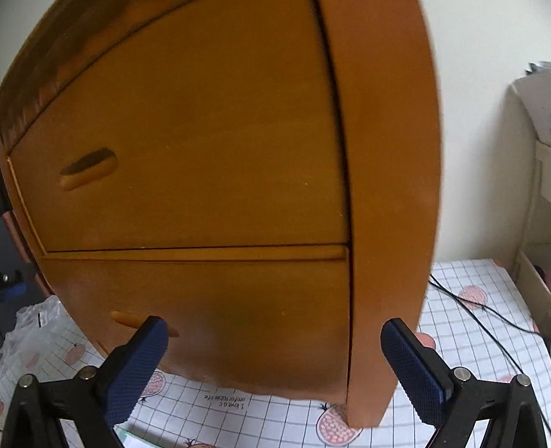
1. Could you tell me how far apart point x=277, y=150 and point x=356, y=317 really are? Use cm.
about 12.7 centimeters
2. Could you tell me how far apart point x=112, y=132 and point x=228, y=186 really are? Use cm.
about 10.3 centimeters
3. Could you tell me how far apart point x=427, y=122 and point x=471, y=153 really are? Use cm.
about 44.7 centimeters
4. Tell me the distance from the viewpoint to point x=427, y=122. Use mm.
about 107 millimeters
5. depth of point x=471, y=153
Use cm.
about 39.9 centimeters
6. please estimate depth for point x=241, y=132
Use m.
about 0.139 meters
